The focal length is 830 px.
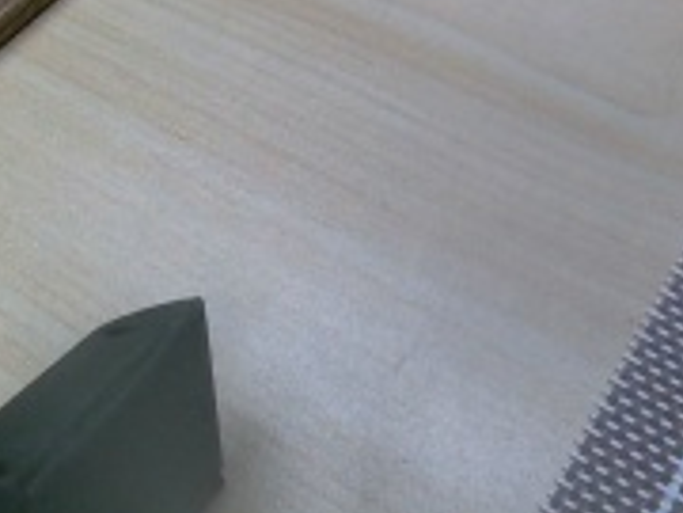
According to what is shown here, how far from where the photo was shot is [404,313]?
111 mm

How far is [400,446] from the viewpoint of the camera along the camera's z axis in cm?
10.1

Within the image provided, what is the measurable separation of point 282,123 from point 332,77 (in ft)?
0.038

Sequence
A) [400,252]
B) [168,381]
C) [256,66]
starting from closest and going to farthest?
[168,381], [400,252], [256,66]

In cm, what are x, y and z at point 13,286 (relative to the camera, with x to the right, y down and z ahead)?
(-4.4, 0.4, 12.1)

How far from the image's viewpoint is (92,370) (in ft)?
0.255

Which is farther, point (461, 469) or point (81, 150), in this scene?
point (81, 150)

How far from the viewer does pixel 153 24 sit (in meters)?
0.145

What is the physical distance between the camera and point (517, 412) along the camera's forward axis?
101 millimetres

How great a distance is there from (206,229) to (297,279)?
16 millimetres

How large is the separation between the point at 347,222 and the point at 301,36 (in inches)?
1.50

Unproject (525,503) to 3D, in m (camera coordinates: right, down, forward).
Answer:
(0.022, 0.030, 0.095)

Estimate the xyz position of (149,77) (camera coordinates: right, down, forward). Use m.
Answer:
(-0.030, -0.028, 0.139)

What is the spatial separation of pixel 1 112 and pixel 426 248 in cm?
7.1

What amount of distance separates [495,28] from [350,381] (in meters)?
0.066

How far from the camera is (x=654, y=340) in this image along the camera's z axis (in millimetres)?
103

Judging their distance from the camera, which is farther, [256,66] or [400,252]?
[256,66]

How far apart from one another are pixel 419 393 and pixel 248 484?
2.4 cm

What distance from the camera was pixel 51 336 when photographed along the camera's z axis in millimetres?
116

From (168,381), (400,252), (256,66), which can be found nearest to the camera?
(168,381)

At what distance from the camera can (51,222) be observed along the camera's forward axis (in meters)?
0.126

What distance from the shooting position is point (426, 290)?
0.368 feet
